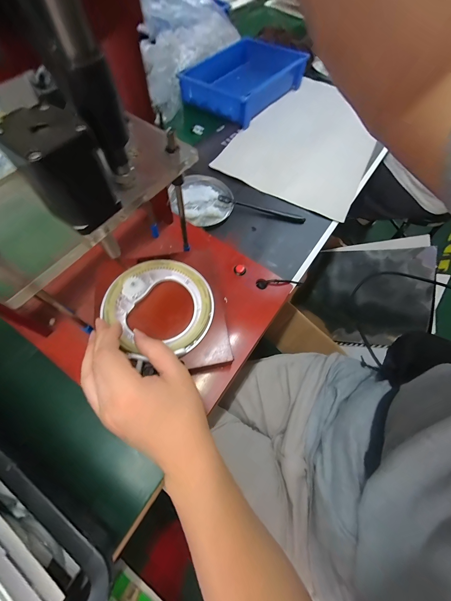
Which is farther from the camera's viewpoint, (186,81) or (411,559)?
(186,81)

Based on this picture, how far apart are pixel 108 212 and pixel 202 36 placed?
0.819m

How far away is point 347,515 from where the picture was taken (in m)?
0.310

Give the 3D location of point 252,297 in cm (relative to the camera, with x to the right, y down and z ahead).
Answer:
(4.3, -0.4, 39.0)

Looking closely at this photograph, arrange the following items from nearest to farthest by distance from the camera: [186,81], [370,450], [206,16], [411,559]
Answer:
1. [411,559]
2. [370,450]
3. [186,81]
4. [206,16]

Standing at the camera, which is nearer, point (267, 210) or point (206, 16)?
point (267, 210)

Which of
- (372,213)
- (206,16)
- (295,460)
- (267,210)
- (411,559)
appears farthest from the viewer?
(372,213)

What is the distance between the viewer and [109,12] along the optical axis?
186 millimetres

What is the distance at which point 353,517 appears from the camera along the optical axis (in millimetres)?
306

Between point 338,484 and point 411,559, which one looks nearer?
point 411,559

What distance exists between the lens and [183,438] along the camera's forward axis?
21.5 centimetres

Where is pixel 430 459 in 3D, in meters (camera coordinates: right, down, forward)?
(0.177, 0.137, 0.209)

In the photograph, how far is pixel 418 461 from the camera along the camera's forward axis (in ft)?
0.730

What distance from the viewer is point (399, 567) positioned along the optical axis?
0.766 ft

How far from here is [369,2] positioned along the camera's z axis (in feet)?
0.458

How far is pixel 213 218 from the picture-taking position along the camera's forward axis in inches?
18.57

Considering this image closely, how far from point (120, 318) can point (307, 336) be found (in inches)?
27.29

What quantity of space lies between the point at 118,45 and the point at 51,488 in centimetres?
43.7

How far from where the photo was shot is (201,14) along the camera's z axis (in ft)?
2.079

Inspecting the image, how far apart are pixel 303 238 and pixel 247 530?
1.432 ft

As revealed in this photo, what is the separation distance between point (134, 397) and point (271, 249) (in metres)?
0.345

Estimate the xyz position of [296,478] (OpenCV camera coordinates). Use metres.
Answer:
(0.111, 0.278, 0.377)

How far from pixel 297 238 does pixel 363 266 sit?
672 millimetres
